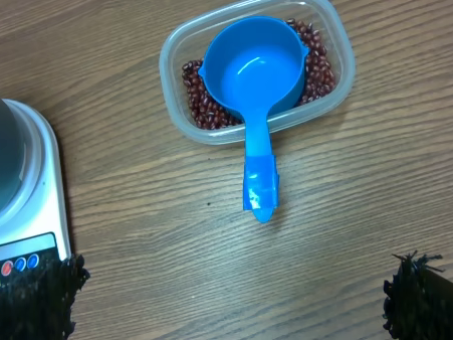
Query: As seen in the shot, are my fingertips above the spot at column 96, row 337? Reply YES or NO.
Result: YES
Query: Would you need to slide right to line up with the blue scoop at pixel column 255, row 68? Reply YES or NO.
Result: YES
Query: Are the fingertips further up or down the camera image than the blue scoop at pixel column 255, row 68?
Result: down
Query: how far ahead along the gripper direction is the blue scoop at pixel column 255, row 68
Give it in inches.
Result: approximately 9.8 in
